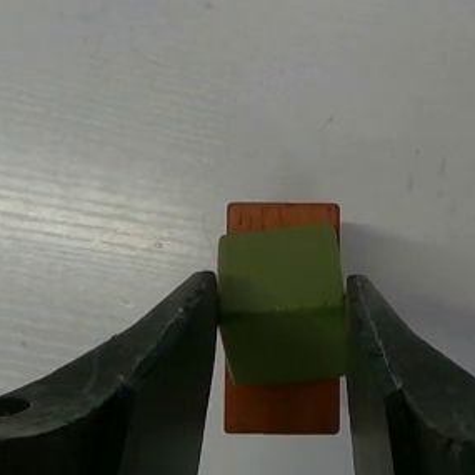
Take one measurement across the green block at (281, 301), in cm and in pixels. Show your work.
Real span ≈ 3.9 cm
Edges: (276, 230), (288, 383)
Span in the image = √((288 − 276)² + (383 − 230)²) = 153 px
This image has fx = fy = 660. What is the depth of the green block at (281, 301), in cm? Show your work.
Distance = focal length × real span ÷ span in the image = 660 × 3.9 ÷ 153 = 16.8 cm
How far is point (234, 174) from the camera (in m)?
0.246
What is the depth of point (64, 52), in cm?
25.0
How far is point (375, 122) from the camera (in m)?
0.249
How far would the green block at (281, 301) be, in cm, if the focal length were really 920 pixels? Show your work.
Distance = focal length × real span ÷ span in the image = 920 × 3.9 ÷ 153 = 23.5 cm
